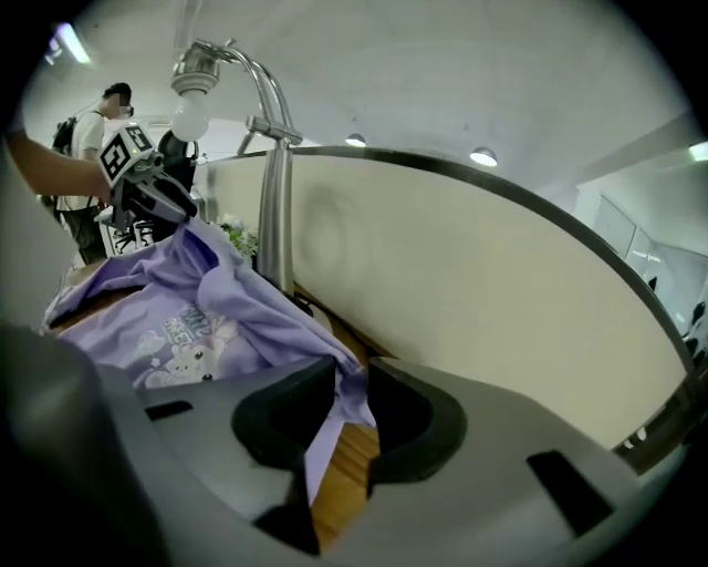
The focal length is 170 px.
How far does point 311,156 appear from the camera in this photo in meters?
0.241

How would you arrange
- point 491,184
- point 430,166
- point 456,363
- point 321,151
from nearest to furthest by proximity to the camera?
point 491,184
point 430,166
point 456,363
point 321,151

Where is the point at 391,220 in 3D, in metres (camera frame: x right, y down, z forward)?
(0.046, -0.067, 0.194)

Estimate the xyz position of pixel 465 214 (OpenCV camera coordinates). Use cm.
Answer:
(11.3, -6.2, 14.4)

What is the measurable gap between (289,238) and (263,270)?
1.45 inches

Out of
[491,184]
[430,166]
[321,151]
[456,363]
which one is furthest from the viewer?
[321,151]

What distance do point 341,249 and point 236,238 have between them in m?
0.214

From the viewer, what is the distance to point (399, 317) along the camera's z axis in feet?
0.708

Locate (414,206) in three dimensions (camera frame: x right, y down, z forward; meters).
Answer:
(0.069, -0.078, 0.173)

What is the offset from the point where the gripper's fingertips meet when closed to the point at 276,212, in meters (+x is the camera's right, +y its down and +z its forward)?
(-0.058, -0.107, 0.021)

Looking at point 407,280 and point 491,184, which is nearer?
point 491,184

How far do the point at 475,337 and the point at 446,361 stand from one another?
0.173ft

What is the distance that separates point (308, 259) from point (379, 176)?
0.186 m

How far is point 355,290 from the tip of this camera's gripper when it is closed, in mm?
148

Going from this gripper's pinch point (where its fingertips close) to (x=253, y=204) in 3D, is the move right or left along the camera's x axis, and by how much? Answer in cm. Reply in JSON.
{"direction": "left", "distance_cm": 25.7}

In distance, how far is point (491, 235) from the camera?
0.133m

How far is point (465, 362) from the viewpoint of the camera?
0.173 m

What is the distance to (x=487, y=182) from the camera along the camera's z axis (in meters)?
0.125

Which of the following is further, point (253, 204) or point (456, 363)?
point (253, 204)

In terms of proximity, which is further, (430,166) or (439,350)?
(439,350)

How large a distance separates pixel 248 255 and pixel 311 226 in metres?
0.138

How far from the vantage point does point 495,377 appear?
0.151 m

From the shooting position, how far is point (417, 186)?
0.165m

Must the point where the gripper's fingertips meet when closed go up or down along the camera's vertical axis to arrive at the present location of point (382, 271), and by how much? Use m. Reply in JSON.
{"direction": "up", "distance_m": 0.059}

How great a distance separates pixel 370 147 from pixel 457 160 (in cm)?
11.2

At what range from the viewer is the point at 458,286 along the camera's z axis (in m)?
0.164

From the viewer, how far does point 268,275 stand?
0.455ft
